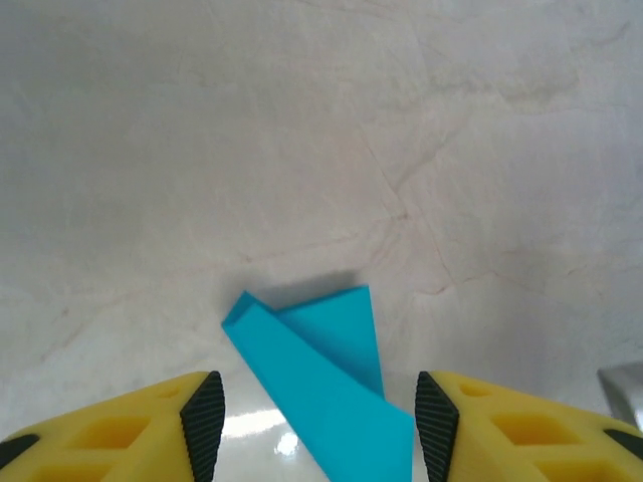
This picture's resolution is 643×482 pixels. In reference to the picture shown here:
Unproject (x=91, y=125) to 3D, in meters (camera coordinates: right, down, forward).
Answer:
(-0.088, -0.046, 0.153)

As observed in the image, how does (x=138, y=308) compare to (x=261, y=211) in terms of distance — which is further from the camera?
(x=261, y=211)

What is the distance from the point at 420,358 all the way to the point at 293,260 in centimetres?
10.5

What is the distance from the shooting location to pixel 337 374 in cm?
19.4

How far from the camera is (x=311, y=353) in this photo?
19.0 cm

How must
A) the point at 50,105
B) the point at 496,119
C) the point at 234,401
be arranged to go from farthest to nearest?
1. the point at 496,119
2. the point at 234,401
3. the point at 50,105

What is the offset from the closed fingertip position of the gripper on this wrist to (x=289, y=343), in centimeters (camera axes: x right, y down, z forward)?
(-1.3, 1.3, 9.4)

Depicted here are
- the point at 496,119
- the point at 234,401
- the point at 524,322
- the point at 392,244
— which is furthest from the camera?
the point at 524,322

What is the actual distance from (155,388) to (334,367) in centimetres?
12.5

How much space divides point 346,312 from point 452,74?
0.526 feet

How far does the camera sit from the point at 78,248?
153 mm

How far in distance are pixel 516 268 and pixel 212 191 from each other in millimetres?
219

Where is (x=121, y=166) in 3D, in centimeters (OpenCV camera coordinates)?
(-7.9, -3.1, 15.8)

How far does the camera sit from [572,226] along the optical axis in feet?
1.013

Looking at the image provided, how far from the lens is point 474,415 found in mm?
67

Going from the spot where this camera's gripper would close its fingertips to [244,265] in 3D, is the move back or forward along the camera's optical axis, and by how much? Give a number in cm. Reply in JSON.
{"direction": "forward", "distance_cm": 9.2}

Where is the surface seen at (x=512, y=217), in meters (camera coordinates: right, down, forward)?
(0.137, -0.017, 0.274)

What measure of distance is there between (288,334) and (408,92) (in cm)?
15.1

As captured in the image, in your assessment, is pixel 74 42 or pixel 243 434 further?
pixel 243 434

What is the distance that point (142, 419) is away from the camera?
0.227 feet

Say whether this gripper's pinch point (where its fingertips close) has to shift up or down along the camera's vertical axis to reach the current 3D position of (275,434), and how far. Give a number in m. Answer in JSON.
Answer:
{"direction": "down", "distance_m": 0.060}

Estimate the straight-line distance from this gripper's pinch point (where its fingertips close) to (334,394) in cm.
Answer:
11.0

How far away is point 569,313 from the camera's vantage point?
1.021 ft

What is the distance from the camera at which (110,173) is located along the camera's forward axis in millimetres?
157

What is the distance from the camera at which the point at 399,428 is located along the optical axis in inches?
8.19

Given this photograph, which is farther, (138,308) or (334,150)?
(334,150)

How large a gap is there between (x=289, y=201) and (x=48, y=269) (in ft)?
0.342
